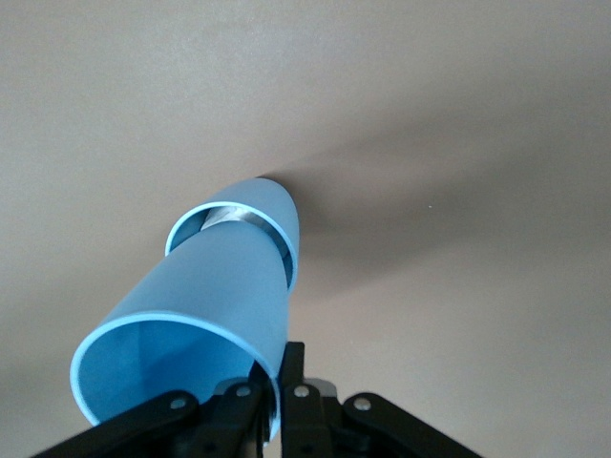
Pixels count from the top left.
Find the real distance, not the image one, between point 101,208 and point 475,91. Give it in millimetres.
322
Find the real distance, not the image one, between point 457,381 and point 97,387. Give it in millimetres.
340
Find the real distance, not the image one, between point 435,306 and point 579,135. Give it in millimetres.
179
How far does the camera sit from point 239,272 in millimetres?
154
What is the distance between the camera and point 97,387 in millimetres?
137
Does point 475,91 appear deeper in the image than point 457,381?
no
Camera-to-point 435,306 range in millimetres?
340
